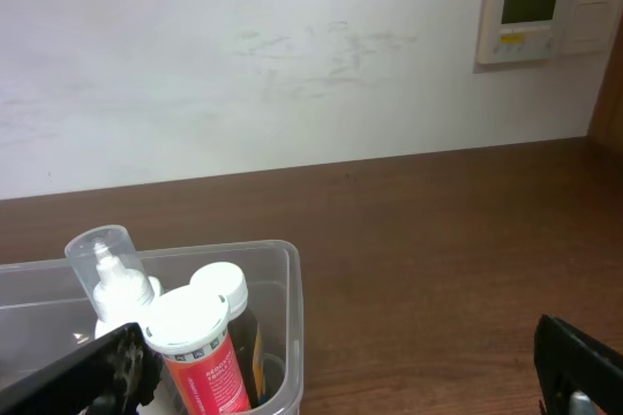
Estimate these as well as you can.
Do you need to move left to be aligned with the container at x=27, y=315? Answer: Yes.
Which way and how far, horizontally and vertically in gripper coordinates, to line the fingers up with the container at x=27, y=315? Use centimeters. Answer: 21.9 centimeters to the left, then 11.4 centimeters down.
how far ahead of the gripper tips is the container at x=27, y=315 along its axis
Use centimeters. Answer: 14.0 centimeters.
